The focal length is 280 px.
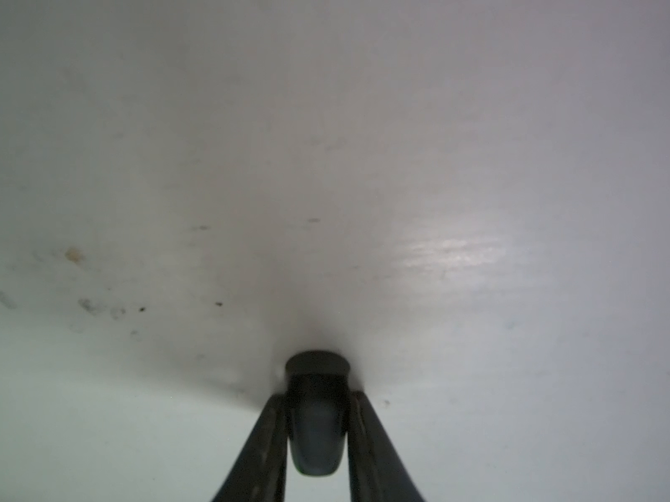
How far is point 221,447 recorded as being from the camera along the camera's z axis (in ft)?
0.34

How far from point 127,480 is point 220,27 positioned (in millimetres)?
160

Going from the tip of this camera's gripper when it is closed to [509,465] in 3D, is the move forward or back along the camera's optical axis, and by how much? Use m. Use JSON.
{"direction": "forward", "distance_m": 0.019}

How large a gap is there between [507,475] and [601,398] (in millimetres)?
51

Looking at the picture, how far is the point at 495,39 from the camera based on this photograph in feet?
0.15

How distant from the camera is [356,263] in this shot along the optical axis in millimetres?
67

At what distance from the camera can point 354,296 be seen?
0.07 meters

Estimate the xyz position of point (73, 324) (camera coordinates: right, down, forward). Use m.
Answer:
(-0.071, 0.019, 0.073)

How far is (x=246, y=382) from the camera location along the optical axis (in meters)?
0.09

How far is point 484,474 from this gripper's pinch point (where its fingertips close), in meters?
0.08

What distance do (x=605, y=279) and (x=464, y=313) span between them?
0.104 feet

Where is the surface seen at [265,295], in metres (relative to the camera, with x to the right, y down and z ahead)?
(-0.018, 0.011, 0.071)

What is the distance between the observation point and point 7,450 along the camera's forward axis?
0.335ft

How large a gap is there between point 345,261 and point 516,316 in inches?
1.87

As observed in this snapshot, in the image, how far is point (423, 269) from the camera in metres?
0.07

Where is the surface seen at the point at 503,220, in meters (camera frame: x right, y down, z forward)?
(0.035, -0.006, 0.061)

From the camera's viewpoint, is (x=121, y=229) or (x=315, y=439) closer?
(x=121, y=229)

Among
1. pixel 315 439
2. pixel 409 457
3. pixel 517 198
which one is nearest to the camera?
pixel 517 198

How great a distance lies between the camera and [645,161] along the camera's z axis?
56mm

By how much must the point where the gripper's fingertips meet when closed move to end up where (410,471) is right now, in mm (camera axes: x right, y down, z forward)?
(35, 34, 20)

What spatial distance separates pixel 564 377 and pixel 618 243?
4.4 centimetres

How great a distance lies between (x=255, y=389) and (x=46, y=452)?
0.307ft

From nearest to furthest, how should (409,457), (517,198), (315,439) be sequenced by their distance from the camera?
(517,198) < (315,439) < (409,457)

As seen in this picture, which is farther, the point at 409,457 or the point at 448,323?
the point at 409,457

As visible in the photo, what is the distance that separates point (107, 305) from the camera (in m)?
0.07

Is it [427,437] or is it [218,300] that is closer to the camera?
[218,300]

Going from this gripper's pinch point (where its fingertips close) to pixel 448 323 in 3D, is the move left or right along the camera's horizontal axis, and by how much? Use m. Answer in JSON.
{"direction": "right", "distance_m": 0.035}
